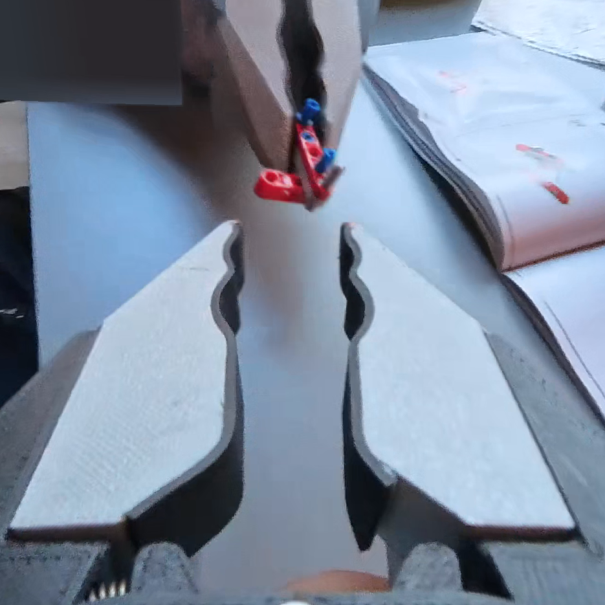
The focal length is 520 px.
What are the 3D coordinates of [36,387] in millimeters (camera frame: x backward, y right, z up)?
(-82, -42, -13)

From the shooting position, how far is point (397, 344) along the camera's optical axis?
0.09 metres

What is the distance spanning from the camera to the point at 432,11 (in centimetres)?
38.5

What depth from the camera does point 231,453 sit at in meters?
0.08

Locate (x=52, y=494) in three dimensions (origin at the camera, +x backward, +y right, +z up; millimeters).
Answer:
(-67, -32, -24)

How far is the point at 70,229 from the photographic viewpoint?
244mm

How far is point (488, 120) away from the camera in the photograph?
0.992 ft

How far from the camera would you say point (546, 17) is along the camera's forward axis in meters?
0.39

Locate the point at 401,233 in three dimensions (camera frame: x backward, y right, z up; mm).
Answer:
(-264, 49, 36)

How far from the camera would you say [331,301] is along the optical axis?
9.34 inches

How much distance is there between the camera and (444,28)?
373mm

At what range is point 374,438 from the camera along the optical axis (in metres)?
0.08
